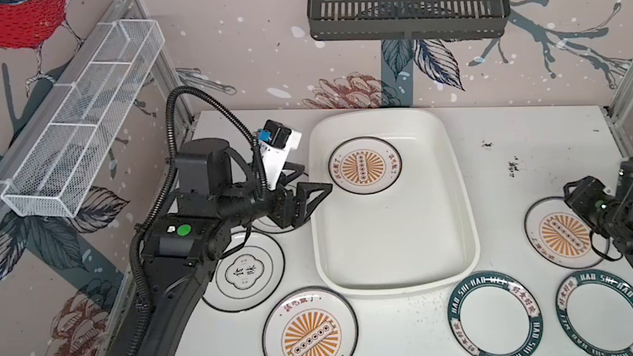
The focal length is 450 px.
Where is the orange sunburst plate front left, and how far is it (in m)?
(310, 334), 0.857 m
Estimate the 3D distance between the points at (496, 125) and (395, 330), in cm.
59.7
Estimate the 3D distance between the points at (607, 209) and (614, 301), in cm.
27.5
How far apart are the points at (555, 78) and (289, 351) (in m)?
0.930
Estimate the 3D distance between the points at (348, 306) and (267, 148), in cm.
40.9
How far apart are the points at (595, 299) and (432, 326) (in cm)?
33.2
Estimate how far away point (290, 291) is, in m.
0.907
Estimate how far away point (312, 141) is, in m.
1.061
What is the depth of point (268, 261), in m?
0.955
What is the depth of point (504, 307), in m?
0.890
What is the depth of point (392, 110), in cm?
114.6
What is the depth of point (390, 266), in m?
0.926
